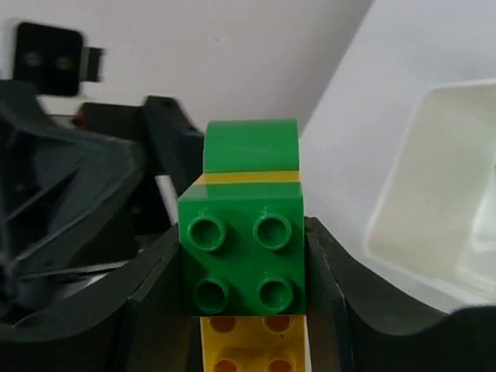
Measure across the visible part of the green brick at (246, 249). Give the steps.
Actual span ≈ 3.0 cm
Edge pixels: (184, 251), (303, 248)
Span in the image = √((303 − 184)² + (251 − 248)²) = 119 px
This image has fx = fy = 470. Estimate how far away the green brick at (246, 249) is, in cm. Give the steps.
Distance from the camera = focal length × actual span / span in the image = 470 × 3.0 / 119 = 11.8 cm
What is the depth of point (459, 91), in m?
0.34
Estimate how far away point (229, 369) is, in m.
0.14
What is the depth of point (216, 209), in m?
0.12
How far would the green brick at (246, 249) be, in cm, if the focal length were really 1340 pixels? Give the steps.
Distance from the camera = focal length × actual span / span in the image = 1340 × 3.0 / 119 = 33.8 cm
